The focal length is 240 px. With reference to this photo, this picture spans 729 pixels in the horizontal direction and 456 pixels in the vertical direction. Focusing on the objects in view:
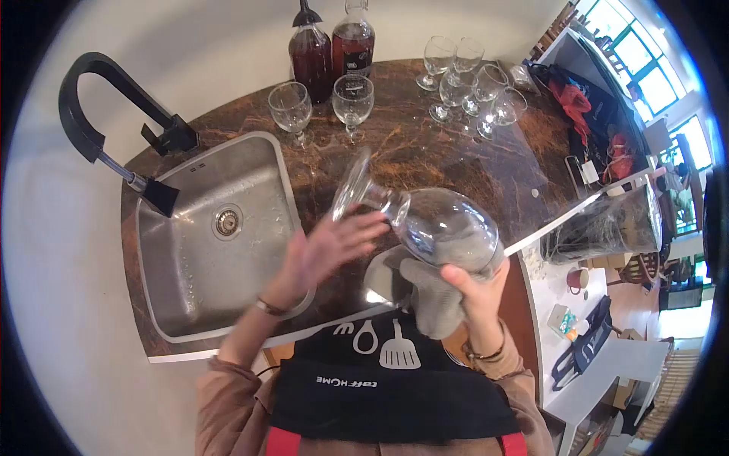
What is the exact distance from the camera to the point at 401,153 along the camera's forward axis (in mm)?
502

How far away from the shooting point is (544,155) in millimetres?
548

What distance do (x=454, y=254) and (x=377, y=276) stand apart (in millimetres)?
249

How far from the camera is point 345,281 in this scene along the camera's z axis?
0.441 m

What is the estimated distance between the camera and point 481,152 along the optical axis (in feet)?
1.719

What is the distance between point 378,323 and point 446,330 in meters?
0.108

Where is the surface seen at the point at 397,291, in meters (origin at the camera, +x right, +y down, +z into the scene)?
(0.065, 0.125, 0.436)

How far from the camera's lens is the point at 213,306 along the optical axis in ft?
1.767

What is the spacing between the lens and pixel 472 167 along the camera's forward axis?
0.514 meters

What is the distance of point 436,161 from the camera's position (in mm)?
507

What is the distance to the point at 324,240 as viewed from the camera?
27.6 centimetres

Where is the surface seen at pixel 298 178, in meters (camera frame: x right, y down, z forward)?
(-0.136, -0.098, 0.475)

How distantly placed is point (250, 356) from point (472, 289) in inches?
12.19

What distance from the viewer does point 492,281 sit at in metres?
0.211

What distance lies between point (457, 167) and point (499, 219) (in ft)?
0.529

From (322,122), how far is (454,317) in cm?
47.9

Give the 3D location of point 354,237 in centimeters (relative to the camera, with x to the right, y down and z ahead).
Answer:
(-1.1, 1.5, 29.8)
